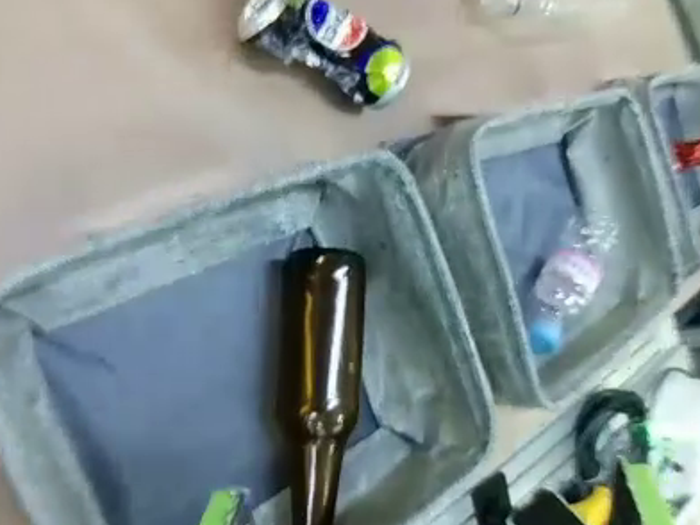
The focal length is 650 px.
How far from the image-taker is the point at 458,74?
1.938 ft

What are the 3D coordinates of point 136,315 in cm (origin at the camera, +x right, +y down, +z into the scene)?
(-12.8, 3.0, 37.4)

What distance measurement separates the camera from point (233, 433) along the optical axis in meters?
0.399

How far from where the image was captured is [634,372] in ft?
3.043

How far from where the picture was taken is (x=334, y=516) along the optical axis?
0.392m

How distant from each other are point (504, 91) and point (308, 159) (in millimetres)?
258

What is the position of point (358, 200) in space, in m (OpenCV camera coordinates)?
(0.006, -0.043, 0.445)

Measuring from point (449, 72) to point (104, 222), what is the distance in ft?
1.153

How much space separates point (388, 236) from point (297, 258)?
6.7cm

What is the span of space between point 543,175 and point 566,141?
2.05 inches

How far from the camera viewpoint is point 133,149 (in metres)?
0.401

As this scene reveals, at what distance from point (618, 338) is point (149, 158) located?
427 millimetres

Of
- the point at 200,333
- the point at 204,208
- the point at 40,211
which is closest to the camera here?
the point at 204,208

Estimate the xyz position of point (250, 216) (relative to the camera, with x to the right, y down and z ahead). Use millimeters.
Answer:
(-65, -31, 425)

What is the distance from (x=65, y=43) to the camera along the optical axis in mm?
382

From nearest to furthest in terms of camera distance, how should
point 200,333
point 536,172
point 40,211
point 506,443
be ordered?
point 40,211 < point 200,333 < point 506,443 < point 536,172

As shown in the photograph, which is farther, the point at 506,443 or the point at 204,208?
the point at 506,443

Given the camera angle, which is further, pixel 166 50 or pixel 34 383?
pixel 166 50

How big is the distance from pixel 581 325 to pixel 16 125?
0.516 meters

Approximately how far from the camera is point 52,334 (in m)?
0.340

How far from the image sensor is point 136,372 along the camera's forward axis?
14.49 inches

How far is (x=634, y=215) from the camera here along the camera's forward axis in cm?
64.1

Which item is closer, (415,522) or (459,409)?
(415,522)
